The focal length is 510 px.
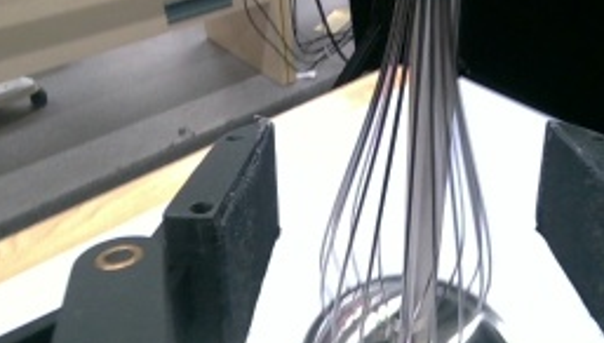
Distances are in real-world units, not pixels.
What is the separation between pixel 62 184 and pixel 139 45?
0.907 m

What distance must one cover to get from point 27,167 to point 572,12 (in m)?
1.561

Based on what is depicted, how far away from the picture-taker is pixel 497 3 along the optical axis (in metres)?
1.153

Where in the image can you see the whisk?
[417,191]

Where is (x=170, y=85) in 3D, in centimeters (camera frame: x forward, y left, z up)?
(195.1, 48.7, 32.5)

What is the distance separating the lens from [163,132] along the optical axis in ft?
5.623

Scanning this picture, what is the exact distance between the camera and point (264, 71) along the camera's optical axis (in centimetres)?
195.5

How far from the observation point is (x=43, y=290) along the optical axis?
41.3cm

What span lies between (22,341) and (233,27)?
1996 mm

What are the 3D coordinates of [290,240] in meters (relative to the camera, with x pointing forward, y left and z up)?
(0.427, 0.008, -0.056)

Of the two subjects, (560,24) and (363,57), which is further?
(363,57)

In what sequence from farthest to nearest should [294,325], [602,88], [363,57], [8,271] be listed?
[363,57] > [602,88] > [8,271] > [294,325]

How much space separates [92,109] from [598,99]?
1.603 m

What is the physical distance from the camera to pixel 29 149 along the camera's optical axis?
1.706 m

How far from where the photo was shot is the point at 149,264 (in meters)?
0.068

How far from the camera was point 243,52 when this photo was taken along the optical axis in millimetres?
2019

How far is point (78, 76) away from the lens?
207.3 cm

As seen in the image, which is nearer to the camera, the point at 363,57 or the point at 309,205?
the point at 309,205
